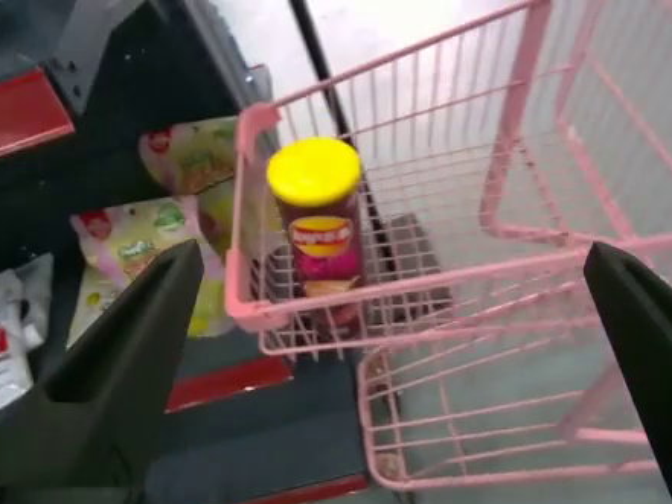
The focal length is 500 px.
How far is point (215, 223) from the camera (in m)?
0.688
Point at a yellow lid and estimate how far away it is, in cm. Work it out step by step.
Location: (316, 166)
Edge pixels: (268, 179), (358, 164)
Apparent size = sqrt((358 - 268)^2 + (179 - 164)^2) = 91 px
True size: about 6.7 cm
Distance = focal length * true size / apparent size = 500 * 6.7 / 91 = 36.8 cm
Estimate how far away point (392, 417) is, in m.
0.985
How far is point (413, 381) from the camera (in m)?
1.071
